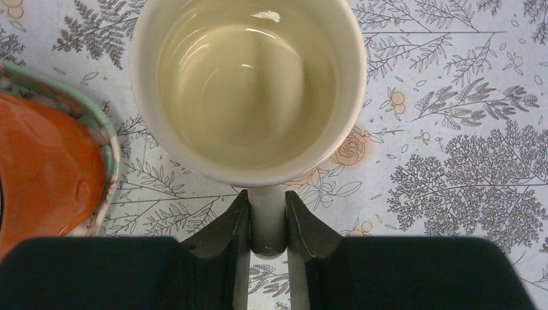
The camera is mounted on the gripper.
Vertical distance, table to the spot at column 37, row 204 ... 7.5 cm.
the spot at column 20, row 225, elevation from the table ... 8.2 cm.
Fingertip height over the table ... 4.4 cm.
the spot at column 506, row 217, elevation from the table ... 0.0 cm.
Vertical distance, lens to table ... 19.1 cm.
